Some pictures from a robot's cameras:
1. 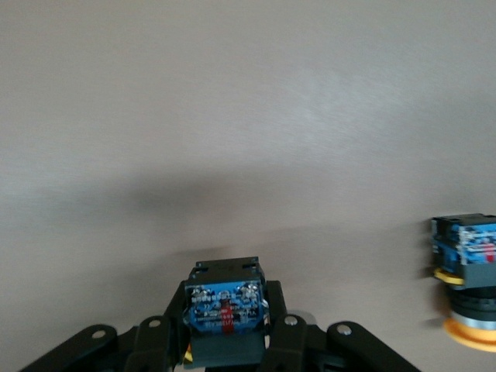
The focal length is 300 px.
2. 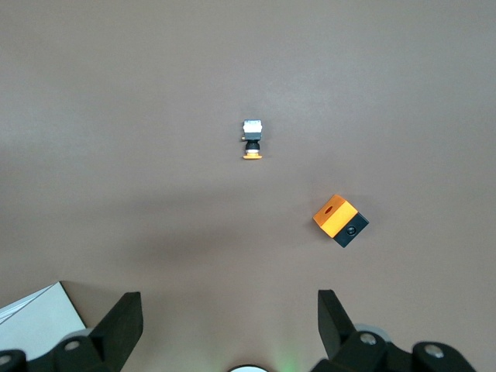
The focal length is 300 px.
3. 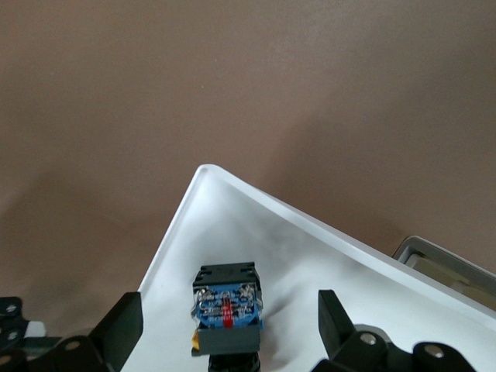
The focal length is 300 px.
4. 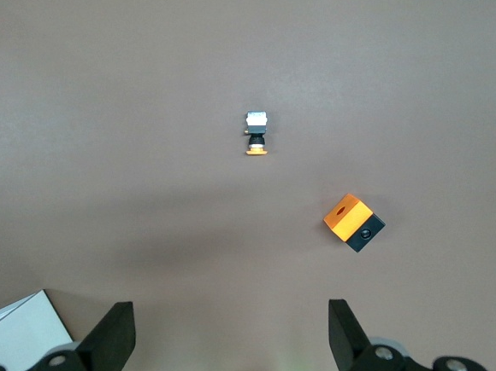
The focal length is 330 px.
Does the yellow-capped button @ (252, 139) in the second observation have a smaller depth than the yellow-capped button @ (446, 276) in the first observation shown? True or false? False
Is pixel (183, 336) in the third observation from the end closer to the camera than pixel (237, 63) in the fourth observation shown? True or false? False
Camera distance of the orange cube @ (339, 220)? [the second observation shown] Roughly 573 mm
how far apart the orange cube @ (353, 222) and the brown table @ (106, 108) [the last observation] Roughly 496 mm
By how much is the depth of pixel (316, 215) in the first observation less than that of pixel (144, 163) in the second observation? 437 mm
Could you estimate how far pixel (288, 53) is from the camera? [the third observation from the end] Roughly 594 mm
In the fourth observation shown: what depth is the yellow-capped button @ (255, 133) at Roughly 595 mm
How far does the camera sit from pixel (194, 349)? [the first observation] Roughly 127 mm
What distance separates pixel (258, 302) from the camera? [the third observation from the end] Roughly 682 mm
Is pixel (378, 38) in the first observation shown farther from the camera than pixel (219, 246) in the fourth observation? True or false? False
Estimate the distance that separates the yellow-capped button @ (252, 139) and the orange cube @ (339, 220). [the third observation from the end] Roughly 231 mm
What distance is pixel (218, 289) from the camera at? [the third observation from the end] Roughly 677 mm
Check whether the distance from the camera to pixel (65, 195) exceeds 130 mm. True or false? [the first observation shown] True
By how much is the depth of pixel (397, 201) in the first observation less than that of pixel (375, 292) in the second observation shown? 483 mm
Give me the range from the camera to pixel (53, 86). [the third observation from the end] Roughly 606 mm
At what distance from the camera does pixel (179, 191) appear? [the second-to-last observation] Roughly 319 mm
